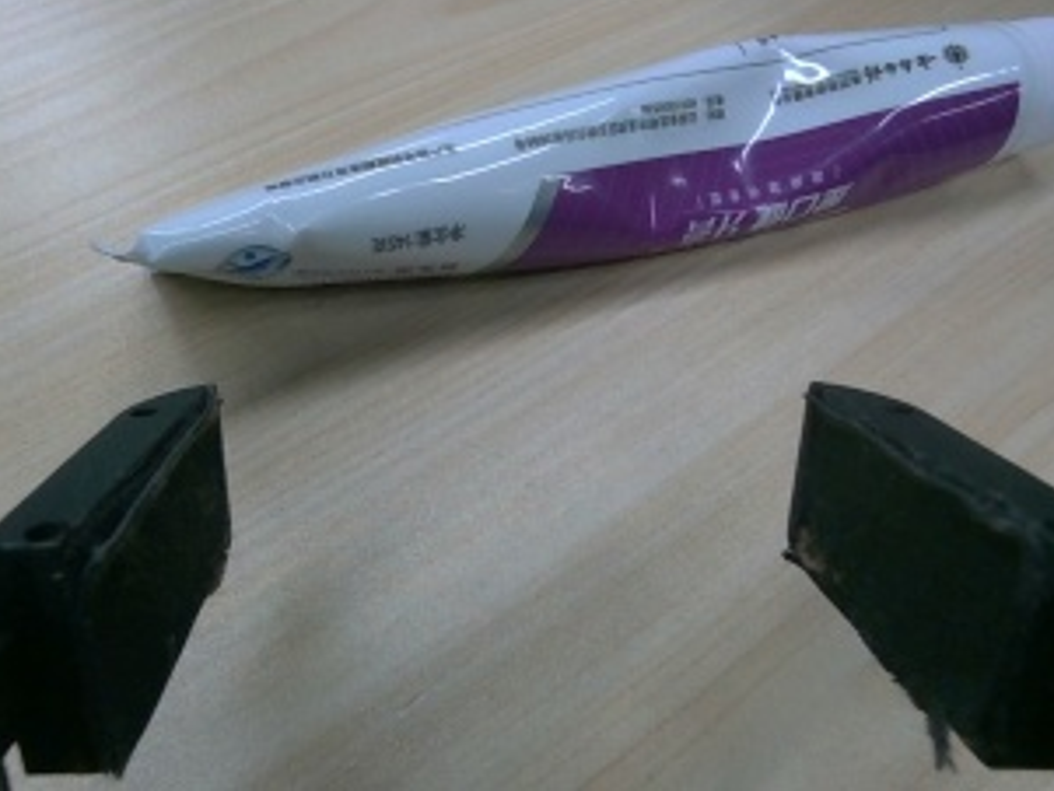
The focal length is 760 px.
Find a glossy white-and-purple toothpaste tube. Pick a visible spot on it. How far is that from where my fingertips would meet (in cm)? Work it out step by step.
Where the fingertips would meet: pixel (516, 421), depth ≈ 11.4 cm
Glossy white-and-purple toothpaste tube: pixel (621, 169), depth ≈ 14.2 cm
Forward = object depth − fingertip depth = 14.2 − 11.4 = 2.8 cm
Right of the fingertips ≈ 2.2 cm
Down from the fingertips ≈ -4.5 cm
Straight-line distance = √(forward² + right² + down²) = √(2.8² + 2.2² + (-4.5)²) = 5.7 cm
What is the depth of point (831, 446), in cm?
8.5
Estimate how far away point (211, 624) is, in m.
0.119
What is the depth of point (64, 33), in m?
0.198
